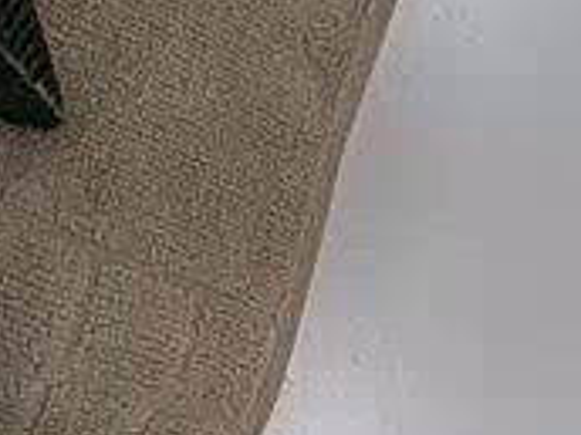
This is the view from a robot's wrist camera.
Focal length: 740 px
* **the spot at (62, 335) vs the spot at (413, 372) nearer:** The spot at (62, 335)
* **the spot at (521, 28) depth beyond the spot at (92, 396):** 78 millimeters
* **camera range to the spot at (447, 335):** 251 millimeters
* **lens-to-spot at (99, 406) distance:** 191 millimeters
* **depth at the spot at (200, 75):** 209 millimeters
